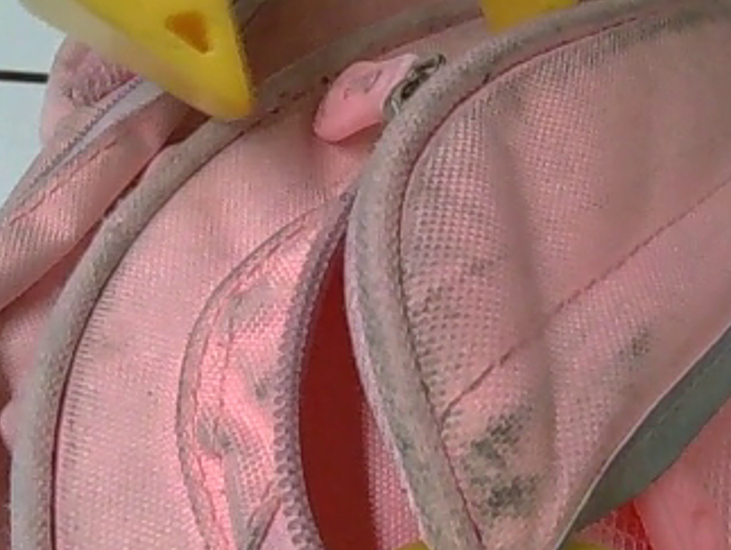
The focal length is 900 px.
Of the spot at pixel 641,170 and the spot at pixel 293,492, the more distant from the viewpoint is the spot at pixel 641,170.
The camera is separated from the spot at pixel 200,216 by 0.14 m.
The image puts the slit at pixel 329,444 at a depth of 0.11 m.
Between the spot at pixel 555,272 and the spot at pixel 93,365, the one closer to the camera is the spot at pixel 555,272.
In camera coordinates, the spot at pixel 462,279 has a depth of 0.10 m.
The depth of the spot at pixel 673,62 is 0.14 m.
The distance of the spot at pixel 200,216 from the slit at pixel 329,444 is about 0.05 m.
